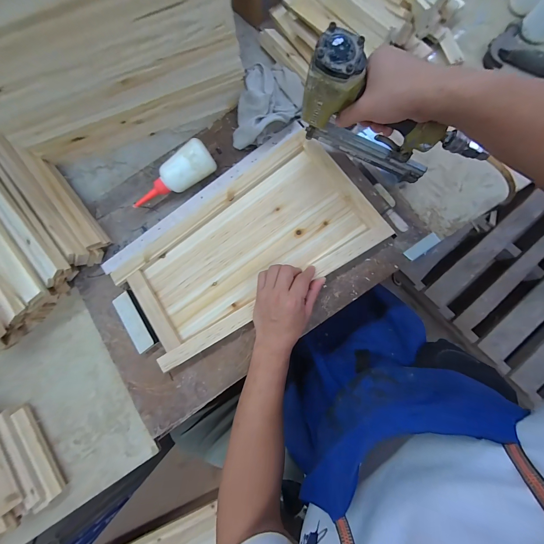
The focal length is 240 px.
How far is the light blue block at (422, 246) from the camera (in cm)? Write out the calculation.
Endpoints: (407, 258), (437, 236)
Actual size ~ 6.5 cm
Size in the image = sqrt((437 - 407)**2 + (258 - 236)**2) = 37 px
Depth = focal length * actual size / size in the image = 240 * 6.5 / 37 = 42.2 cm
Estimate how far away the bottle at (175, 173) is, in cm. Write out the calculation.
Endpoints: (133, 206), (210, 154)
Actual size ~ 17.0 cm
Size in the image = sqrt((210 - 133)**2 + (206 - 154)**2) = 93 px
Depth = focal length * actual size / size in the image = 240 * 17.0 / 93 = 43.9 cm
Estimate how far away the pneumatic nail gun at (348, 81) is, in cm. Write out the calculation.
Endpoints: (332, 22), (480, 160)
Actual size ~ 28.7 cm
Size in the image = sqrt((480 - 332)**2 + (160 - 22)**2) = 202 px
Depth = focal length * actual size / size in the image = 240 * 28.7 / 202 = 34.1 cm
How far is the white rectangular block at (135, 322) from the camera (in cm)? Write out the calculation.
Endpoints: (120, 293), (149, 349)
Actual size ~ 11.3 cm
Size in the image = sqrt((149 - 120)**2 + (349 - 293)**2) = 63 px
Depth = focal length * actual size / size in the image = 240 * 11.3 / 63 = 43.0 cm
